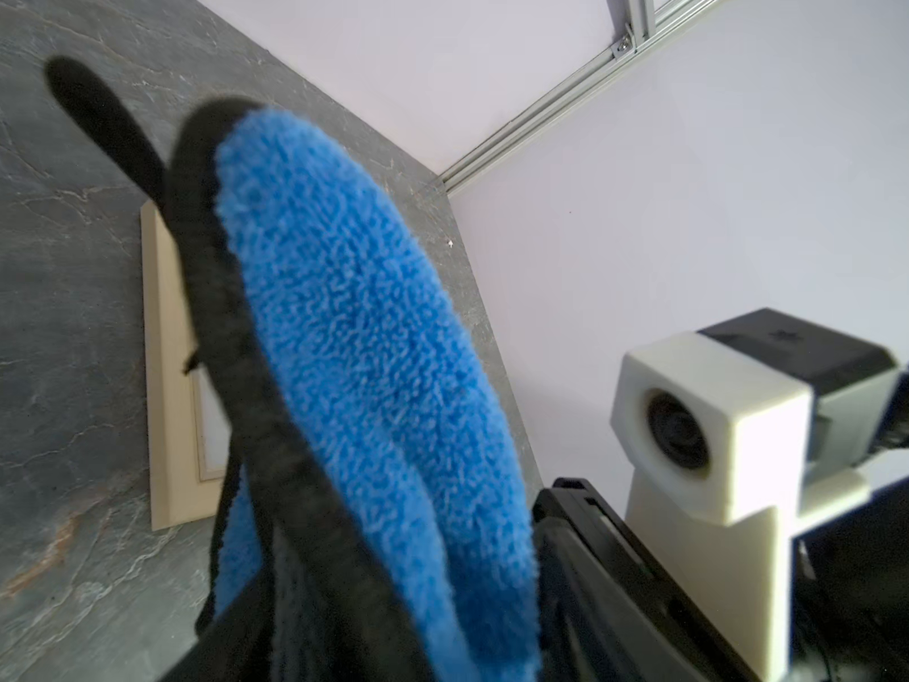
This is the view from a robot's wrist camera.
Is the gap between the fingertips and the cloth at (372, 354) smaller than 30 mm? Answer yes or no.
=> No
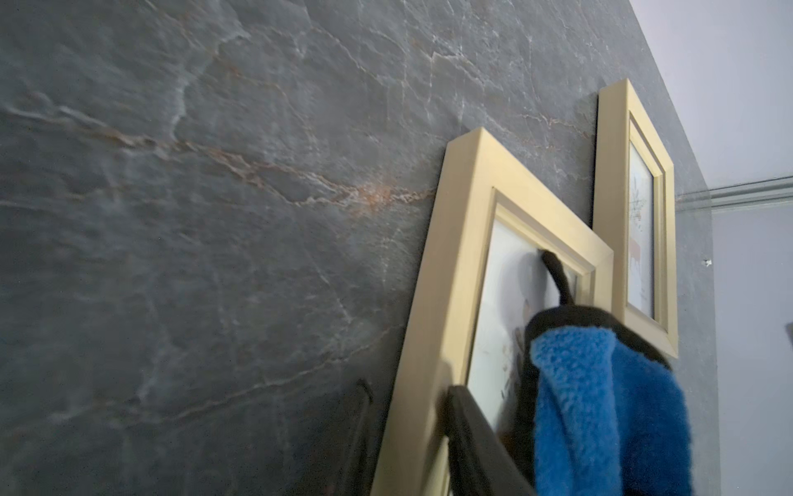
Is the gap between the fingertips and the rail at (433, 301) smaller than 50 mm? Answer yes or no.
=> Yes
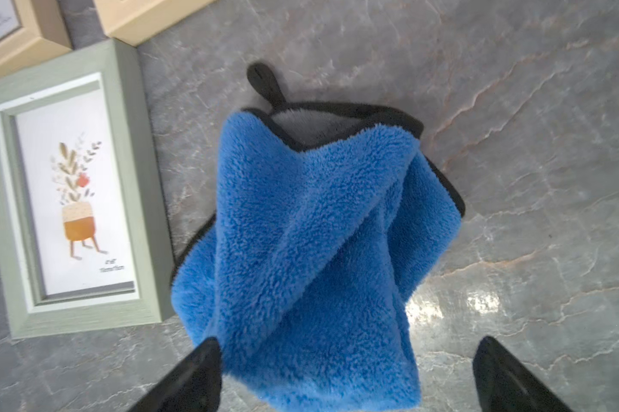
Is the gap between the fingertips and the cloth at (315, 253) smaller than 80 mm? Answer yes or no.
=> Yes
